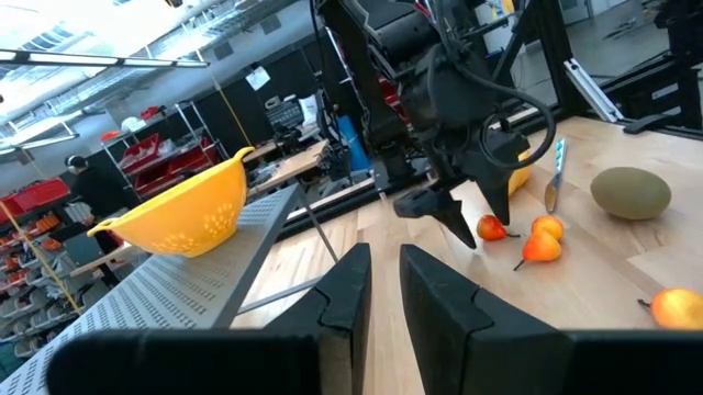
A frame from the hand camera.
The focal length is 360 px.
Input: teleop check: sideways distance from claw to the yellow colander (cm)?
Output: left 18
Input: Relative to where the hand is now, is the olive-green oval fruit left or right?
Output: right
